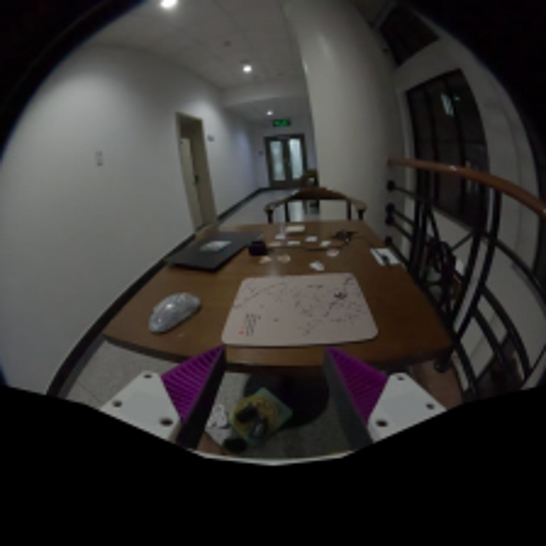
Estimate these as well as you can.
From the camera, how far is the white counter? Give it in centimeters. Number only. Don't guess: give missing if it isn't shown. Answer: missing
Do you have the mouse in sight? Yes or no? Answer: yes
